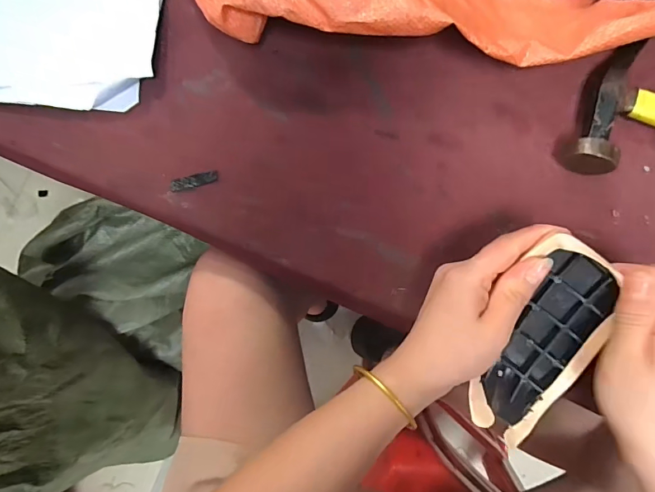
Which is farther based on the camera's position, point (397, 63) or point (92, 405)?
point (92, 405)

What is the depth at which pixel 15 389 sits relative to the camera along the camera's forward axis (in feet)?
1.67

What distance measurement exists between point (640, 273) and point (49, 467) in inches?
28.84

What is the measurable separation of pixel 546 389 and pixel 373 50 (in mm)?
295

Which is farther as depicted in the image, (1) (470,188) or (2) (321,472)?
(1) (470,188)

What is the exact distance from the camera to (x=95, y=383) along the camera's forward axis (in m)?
0.65

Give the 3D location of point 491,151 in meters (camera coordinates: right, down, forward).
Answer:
(0.134, -0.078, 0.334)

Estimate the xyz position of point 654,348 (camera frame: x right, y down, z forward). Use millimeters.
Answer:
(189, 59, 236)

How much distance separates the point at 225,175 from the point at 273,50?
0.12 m

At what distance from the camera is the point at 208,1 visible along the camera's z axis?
1.011 ft

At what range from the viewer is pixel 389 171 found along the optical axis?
1.100ft

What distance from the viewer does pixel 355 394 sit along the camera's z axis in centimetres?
27.3

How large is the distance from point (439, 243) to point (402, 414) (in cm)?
13.2

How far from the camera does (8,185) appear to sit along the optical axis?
1.06 m

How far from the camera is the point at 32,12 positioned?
1.228ft

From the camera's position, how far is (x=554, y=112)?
33.1 centimetres

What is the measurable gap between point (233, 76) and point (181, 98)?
4.9 cm

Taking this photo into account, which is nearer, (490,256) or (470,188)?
(490,256)

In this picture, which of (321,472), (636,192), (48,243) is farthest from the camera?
(48,243)

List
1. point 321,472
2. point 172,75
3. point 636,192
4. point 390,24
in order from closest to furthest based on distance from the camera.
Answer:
point 321,472 → point 390,24 → point 636,192 → point 172,75

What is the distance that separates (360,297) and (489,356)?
0.11 m

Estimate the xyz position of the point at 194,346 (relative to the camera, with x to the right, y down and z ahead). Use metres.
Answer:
(-0.124, 0.094, 0.381)

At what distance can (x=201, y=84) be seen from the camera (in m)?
0.35
